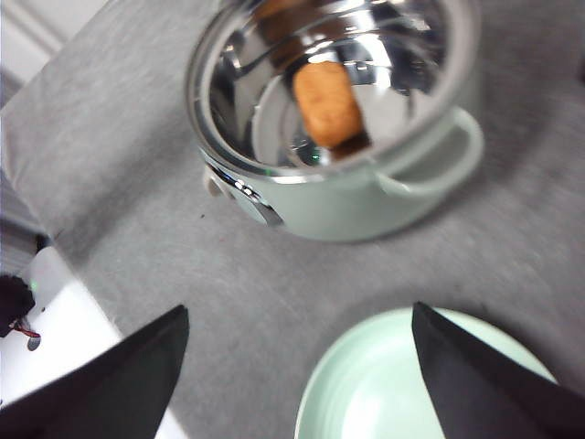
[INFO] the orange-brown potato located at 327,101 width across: 4.7cm
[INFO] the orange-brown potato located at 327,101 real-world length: 7.9cm
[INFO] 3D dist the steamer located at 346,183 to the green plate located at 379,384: 16.7cm
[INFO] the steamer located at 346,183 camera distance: 27.6cm
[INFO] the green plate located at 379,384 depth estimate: 32.9cm
